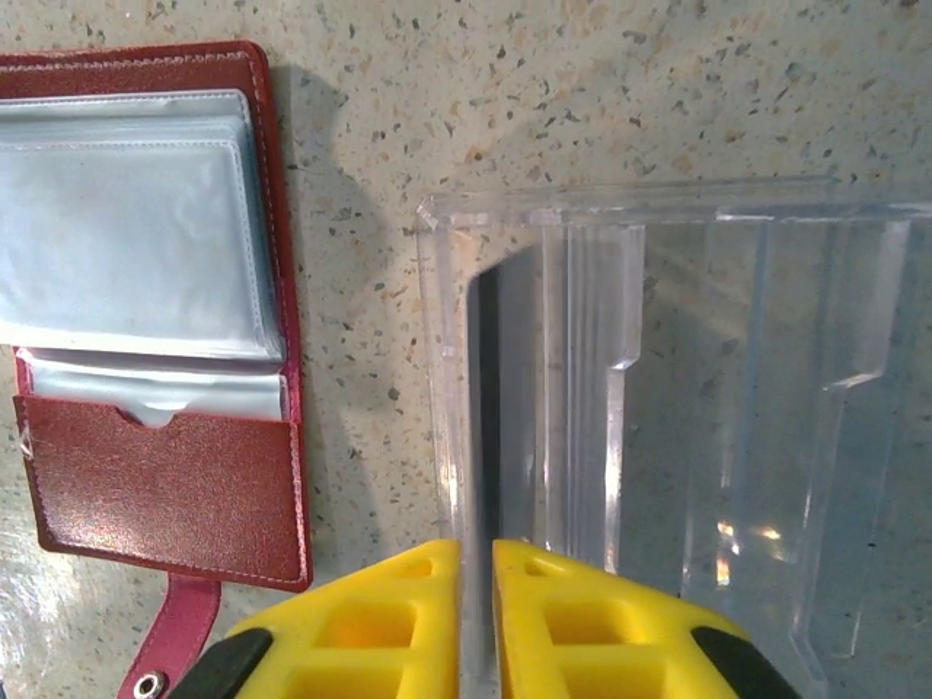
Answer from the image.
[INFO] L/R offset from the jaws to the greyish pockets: Left by 8.9 centimeters.
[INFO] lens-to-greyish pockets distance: 15.0 centimeters.
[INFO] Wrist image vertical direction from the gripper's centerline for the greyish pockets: Up.
